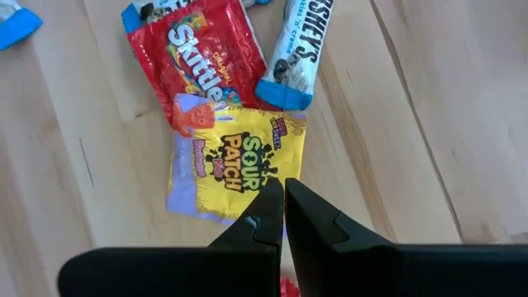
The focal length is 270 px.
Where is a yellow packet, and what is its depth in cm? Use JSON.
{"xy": [235, 161], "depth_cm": 15.8}
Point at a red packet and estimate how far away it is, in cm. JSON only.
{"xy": [194, 61], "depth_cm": 15.9}
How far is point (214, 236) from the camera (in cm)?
17.1
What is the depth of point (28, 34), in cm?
18.4
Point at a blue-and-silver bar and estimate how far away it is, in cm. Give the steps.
Position in the image: (299, 54)
Edge pixels: (276, 44), (319, 59)
Apparent size = √((319 − 276)² + (59 − 44)²) = 46 px
True size ≈ 2.6 cm
Depth = focal length × true size ÷ apparent size = 270 × 2.6 ÷ 46 = 15.3 cm
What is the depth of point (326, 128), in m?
0.16
